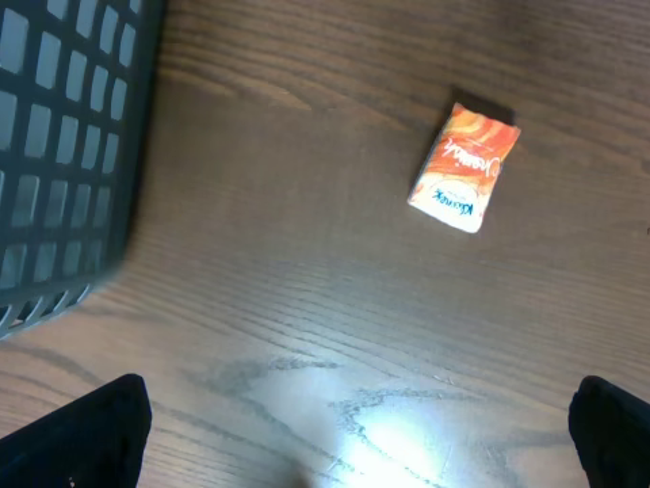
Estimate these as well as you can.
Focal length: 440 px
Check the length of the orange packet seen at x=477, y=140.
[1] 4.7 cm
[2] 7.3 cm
2
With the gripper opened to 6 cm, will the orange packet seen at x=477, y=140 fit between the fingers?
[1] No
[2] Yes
2
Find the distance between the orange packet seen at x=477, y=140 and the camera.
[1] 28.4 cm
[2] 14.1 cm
1
